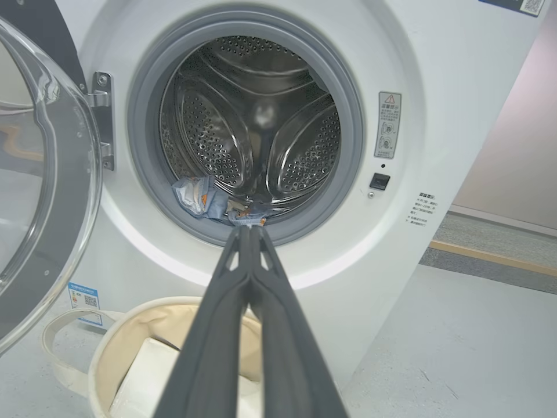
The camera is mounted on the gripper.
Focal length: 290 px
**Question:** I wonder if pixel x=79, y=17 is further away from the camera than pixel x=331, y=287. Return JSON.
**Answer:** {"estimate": false}

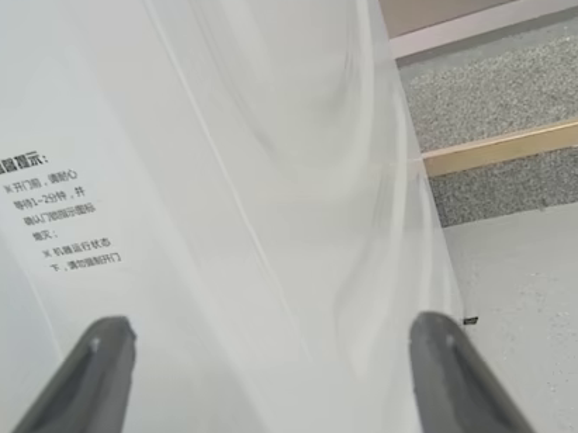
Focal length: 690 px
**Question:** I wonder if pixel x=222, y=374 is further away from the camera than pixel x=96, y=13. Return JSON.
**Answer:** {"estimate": true}

